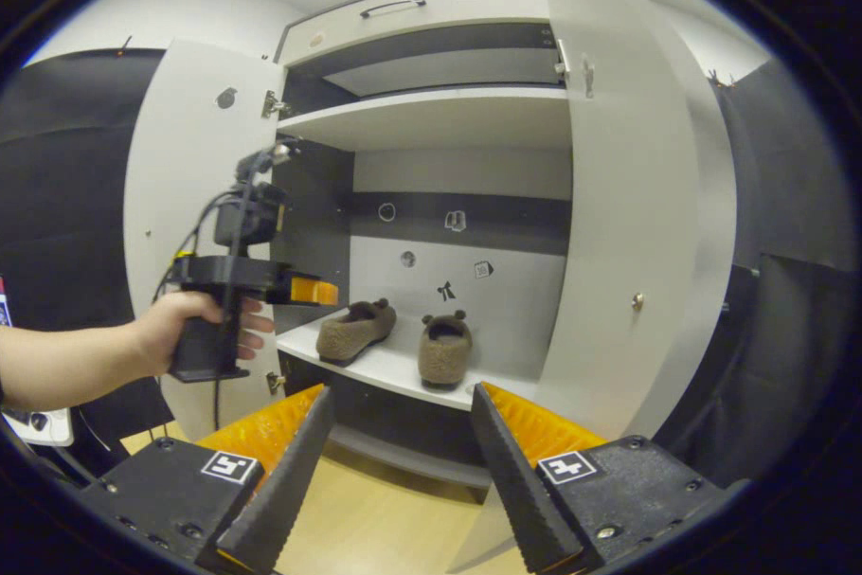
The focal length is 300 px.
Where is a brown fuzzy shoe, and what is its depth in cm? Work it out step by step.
Pixel: (438, 354)
Opposite edges: (419, 344), (470, 351)
Apparent span = √((470 − 419)² + (351 − 344)²) = 51 px
True span ≈ 7.3 cm
Distance = focal length × true span / apparent span = 300 × 7.3 / 51 = 42.9 cm
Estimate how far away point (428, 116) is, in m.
0.40
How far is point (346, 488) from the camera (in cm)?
45.0
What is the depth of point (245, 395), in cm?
47.1
